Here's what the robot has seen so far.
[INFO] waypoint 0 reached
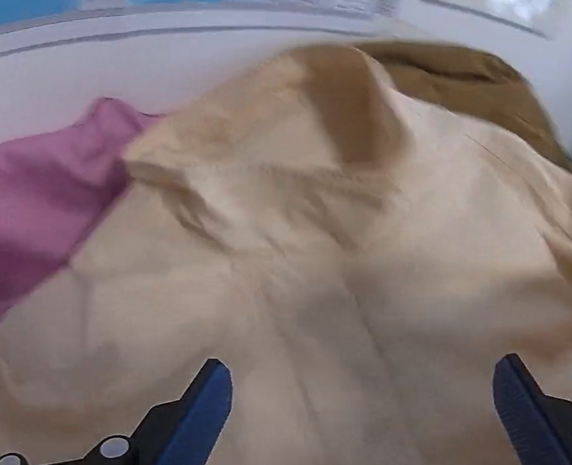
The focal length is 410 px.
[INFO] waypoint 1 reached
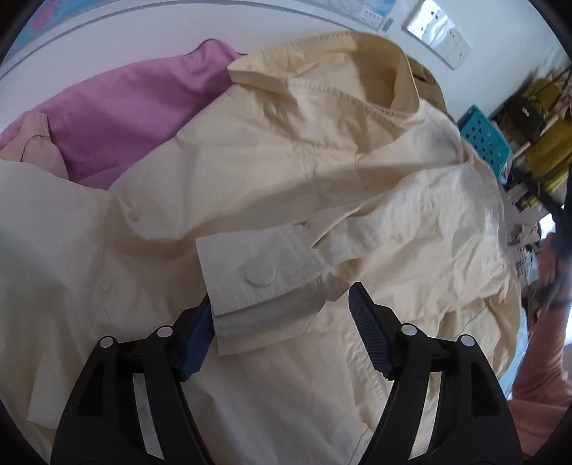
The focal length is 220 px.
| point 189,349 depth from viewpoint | 7.3 centimeters. |
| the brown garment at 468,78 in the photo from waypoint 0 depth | 38.1 centimeters. |
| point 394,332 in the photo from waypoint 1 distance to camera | 7.5 centimeters. |
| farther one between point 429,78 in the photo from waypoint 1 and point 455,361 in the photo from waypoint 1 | Point 429,78 in the photo from waypoint 1. |
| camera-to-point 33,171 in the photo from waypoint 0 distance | 27.3 centimeters. |
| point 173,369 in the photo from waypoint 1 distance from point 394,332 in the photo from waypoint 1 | 8.6 centimeters. |
